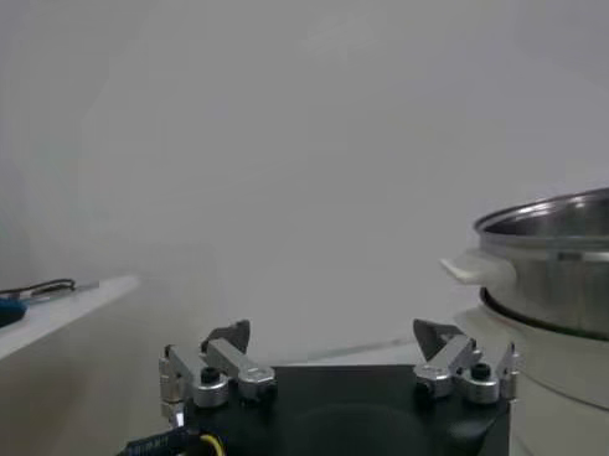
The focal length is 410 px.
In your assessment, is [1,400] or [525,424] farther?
[1,400]

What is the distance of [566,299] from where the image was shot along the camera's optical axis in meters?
0.293

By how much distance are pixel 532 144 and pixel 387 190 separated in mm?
241

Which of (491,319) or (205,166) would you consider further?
(205,166)

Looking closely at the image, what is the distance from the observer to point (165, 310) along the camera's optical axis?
28.59 inches

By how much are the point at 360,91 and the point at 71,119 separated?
491 millimetres

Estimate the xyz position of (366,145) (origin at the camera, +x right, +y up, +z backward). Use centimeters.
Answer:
(10.1, 13.4, -67.0)

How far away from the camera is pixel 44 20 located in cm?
68.7

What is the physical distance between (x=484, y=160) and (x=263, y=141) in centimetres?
36.1

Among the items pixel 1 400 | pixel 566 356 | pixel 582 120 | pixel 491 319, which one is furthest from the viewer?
pixel 1 400

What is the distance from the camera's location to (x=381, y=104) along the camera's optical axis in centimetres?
66.2

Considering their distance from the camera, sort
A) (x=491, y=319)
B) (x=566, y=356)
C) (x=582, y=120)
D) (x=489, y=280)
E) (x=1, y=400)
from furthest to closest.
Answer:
(x=1, y=400) > (x=582, y=120) > (x=491, y=319) > (x=489, y=280) > (x=566, y=356)

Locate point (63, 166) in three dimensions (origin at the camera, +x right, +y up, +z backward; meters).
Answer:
(-0.417, 0.106, -0.710)

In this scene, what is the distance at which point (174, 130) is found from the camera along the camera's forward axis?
69.0 cm

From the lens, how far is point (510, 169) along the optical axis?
2.157 ft

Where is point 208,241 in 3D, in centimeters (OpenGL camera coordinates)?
(-16.4, -2.3, -70.7)

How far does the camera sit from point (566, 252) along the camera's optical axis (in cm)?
28.6

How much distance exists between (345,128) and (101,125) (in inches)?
16.30

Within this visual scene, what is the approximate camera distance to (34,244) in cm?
72.9

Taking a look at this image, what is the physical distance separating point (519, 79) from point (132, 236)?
690 millimetres

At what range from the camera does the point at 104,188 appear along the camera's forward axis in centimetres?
70.9

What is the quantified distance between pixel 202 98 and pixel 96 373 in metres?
0.533

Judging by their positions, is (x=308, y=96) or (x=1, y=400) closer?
(x=308, y=96)
